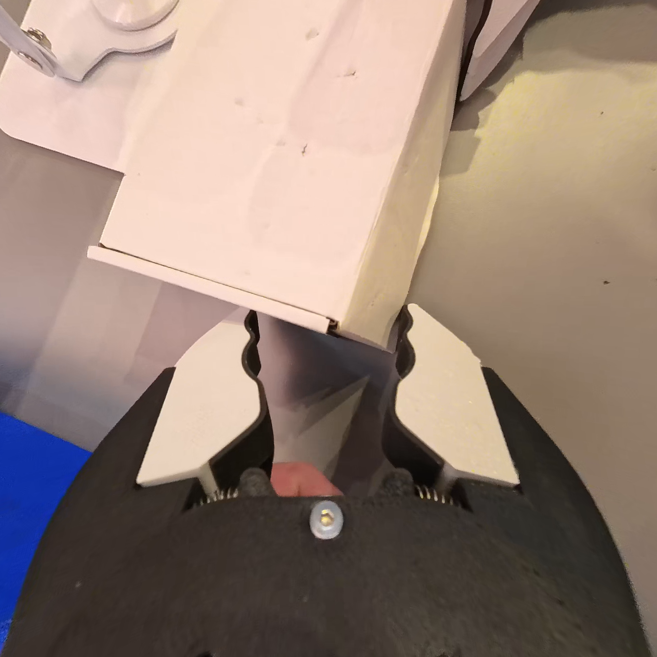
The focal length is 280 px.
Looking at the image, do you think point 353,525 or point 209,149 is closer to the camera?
point 353,525

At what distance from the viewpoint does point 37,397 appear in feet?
0.560

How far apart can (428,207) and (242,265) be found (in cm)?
10.3

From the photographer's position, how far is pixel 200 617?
3.9 centimetres

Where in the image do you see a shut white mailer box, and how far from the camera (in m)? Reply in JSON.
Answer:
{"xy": [266, 160], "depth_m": 0.104}

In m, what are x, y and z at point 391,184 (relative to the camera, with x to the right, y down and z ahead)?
(0.022, -0.051, 0.097)

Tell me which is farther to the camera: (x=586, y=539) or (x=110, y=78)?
(x=110, y=78)

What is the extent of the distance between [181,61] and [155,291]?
0.366ft

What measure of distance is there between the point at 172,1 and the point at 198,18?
9.6 cm

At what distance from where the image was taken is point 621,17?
0.144m

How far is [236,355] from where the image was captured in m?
0.093

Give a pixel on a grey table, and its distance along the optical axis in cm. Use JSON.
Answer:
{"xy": [551, 248], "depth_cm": 14.1}

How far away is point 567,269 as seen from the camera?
13.9cm

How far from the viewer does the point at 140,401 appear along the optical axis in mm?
76

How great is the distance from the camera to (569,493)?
2.22 inches

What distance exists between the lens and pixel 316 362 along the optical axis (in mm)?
151

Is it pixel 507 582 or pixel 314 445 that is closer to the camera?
pixel 507 582

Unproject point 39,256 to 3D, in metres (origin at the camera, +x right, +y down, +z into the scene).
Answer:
(-0.187, -0.047, 0.178)

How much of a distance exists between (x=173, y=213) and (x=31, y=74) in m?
0.201
